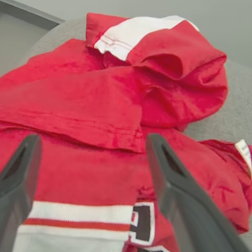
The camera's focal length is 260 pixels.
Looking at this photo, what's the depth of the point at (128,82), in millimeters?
The point at (128,82) has a depth from the camera of 225 millimeters.
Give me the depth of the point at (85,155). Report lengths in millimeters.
The z-distance from the camera to the point at (85,155) is 165 millimeters.
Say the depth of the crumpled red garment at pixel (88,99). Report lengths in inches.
The range from the camera to the crumpled red garment at pixel (88,99) is 7.9 inches.
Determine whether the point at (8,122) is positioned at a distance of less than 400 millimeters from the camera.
yes
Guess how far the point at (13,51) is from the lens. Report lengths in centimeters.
Relative to the camera, the point at (13,51) sits at a depth of 78.1 centimeters.
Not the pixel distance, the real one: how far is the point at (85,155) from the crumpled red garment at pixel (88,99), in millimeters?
Straight-line distance, the point at (85,155) to the crumpled red garment at pixel (88,99): 52 millimeters.
